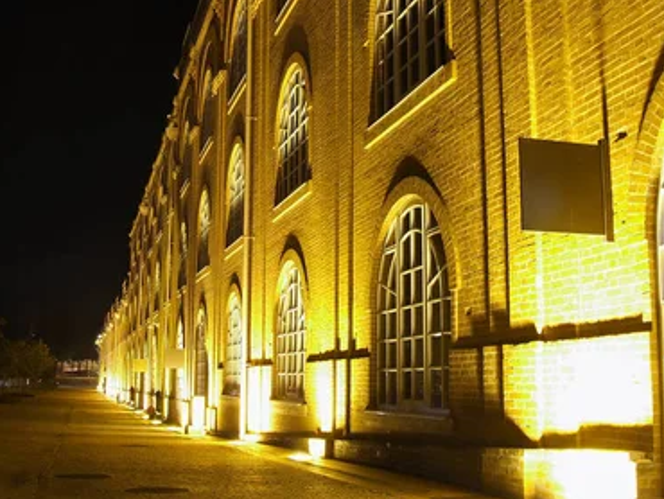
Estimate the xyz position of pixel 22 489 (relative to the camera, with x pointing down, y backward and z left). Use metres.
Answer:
(2.60, -10.47, 3.36)

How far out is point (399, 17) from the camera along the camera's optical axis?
14109 mm

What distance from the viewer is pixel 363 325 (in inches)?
567

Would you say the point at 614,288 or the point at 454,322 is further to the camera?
the point at 454,322

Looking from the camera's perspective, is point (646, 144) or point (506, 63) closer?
point (646, 144)

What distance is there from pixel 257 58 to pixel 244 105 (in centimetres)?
148

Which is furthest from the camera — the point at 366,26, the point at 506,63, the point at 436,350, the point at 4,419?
the point at 4,419

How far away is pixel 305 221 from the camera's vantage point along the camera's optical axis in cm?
1800

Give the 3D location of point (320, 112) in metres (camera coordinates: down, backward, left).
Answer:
(-2.52, -17.52, 0.21)

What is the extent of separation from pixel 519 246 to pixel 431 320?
283 centimetres

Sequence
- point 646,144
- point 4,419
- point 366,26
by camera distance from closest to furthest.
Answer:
point 646,144
point 366,26
point 4,419

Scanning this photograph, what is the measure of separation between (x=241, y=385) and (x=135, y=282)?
40875 millimetres

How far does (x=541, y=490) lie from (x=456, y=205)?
369cm

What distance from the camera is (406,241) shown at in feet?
43.7

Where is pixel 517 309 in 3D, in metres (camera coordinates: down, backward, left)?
(0.60, -9.71, -1.87)

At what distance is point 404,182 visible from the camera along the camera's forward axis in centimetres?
1282

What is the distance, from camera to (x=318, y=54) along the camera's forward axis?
17.9 m

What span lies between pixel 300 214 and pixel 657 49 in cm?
1110

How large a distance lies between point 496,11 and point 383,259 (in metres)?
4.52

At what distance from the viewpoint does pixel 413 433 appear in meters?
12.3

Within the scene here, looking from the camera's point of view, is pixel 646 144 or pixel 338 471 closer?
pixel 646 144

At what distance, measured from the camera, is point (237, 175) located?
85.2 ft

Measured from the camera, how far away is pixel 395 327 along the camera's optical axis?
13.5 meters
